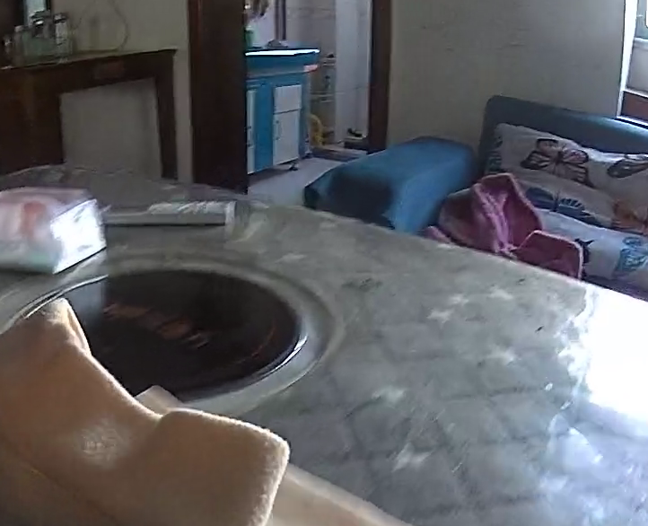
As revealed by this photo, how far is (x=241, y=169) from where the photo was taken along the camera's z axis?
9.337ft

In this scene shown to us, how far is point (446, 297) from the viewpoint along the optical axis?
0.599 metres

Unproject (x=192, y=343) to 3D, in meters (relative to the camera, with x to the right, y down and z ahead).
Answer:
(-0.100, 0.061, 0.497)

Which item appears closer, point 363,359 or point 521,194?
point 363,359

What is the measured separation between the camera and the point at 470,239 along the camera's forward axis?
157.0 cm

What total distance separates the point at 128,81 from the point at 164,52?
0.691 feet

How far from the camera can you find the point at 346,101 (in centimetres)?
446.1

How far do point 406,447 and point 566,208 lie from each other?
58.95 inches

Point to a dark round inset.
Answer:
(207, 329)

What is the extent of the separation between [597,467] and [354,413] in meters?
0.160

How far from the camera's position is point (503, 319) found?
56.3cm

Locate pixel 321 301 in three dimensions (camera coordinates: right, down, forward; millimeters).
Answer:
(-2, 33, 572)

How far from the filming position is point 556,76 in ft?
6.414

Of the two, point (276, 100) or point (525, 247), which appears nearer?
point (525, 247)

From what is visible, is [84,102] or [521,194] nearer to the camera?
[521,194]

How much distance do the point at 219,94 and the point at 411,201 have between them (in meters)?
1.417

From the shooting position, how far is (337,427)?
39.8 centimetres

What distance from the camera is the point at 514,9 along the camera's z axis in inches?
76.81
